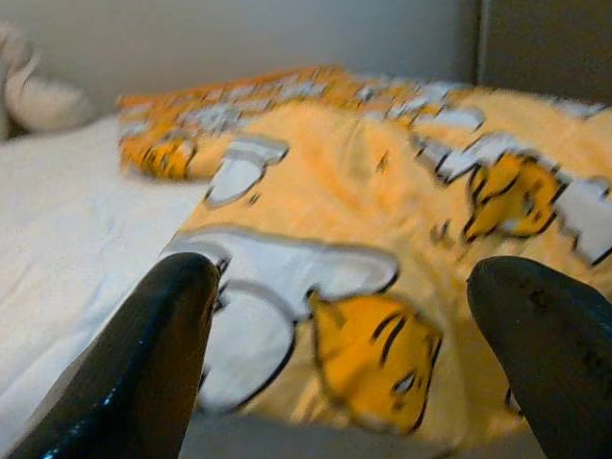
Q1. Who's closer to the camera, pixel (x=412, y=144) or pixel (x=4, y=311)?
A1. Pixel (x=4, y=311)

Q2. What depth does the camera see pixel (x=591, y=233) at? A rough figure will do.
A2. 45 cm

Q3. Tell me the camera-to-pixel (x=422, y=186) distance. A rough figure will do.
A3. 47 cm

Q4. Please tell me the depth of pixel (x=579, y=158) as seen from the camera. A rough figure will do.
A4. 54 cm

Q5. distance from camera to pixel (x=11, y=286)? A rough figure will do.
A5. 47 cm

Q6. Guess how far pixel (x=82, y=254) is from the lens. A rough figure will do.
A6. 52 cm

